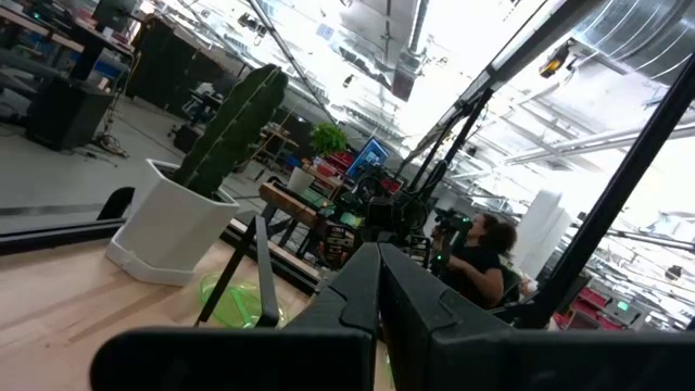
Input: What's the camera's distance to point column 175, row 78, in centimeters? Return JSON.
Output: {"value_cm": 489.9}
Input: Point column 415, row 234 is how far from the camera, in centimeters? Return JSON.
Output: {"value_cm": 63.8}
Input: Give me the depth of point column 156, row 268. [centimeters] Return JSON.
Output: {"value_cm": 48.2}
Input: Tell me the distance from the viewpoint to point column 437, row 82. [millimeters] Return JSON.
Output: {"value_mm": 4162}
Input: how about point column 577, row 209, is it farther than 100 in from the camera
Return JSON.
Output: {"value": true}
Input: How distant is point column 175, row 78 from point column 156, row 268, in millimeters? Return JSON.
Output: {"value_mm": 5235}
